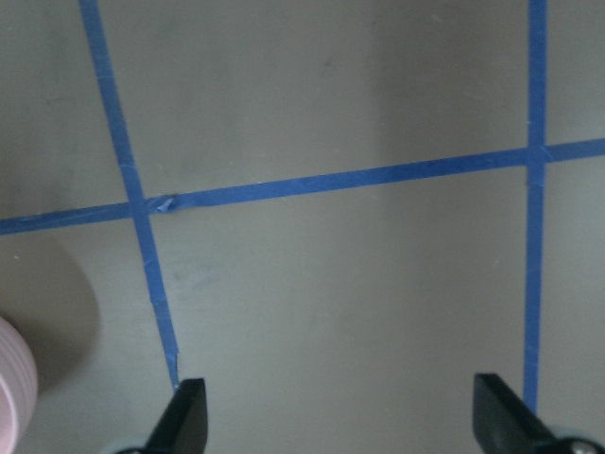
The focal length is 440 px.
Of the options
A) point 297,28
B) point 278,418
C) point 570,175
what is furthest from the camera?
point 278,418

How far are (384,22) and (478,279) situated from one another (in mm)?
159

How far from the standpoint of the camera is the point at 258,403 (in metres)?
0.298

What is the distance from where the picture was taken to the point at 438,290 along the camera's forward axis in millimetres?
272

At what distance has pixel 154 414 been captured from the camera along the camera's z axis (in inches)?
11.91

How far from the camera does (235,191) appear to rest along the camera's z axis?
257 mm

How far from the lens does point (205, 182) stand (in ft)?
0.839

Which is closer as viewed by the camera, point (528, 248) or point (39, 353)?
point (528, 248)

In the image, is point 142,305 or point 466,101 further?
point 142,305

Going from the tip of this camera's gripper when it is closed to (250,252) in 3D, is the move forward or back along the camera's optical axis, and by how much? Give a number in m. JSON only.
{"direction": "forward", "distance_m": 0.107}

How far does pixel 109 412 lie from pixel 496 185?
293 millimetres

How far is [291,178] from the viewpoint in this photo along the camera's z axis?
0.835 feet

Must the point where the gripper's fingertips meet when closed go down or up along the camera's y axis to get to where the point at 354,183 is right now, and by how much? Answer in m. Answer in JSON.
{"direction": "up", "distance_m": 0.084}

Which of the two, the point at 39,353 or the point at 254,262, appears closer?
the point at 254,262

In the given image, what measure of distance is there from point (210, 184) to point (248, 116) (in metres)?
0.045

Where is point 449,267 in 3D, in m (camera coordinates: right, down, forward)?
(0.089, 0.024, 0.268)

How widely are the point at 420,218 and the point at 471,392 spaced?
0.131 meters

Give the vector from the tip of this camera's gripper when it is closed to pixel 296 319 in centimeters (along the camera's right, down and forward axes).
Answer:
(-1.7, 0.0, 11.9)

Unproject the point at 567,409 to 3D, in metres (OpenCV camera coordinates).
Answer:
(0.179, 0.123, 0.297)

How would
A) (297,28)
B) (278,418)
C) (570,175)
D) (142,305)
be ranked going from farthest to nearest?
(278,418) > (142,305) > (570,175) > (297,28)

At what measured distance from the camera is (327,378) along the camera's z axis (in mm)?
291

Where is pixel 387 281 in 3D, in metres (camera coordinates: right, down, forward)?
(0.051, 0.033, 0.271)

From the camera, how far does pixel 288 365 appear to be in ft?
0.948

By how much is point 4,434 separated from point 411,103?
0.990 feet

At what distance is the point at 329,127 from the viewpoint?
0.246 m

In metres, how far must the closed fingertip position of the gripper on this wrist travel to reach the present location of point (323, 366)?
0.132

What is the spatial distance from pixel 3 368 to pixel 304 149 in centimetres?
20.7
